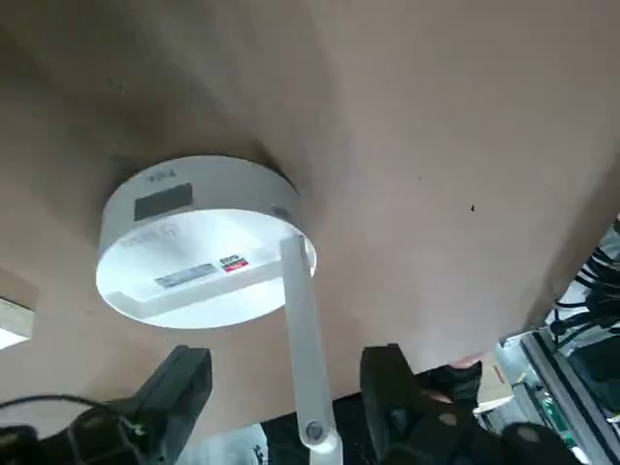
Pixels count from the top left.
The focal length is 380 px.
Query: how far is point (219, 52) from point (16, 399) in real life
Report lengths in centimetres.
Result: 38.1 centimetres.
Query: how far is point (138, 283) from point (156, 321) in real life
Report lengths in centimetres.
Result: 3.9 centimetres.
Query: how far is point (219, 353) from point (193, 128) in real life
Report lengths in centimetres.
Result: 26.6 centimetres.
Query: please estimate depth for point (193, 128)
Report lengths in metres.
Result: 0.171 metres.
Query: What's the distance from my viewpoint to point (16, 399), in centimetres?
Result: 34.4 centimetres.
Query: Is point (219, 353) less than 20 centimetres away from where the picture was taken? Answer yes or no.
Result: No.
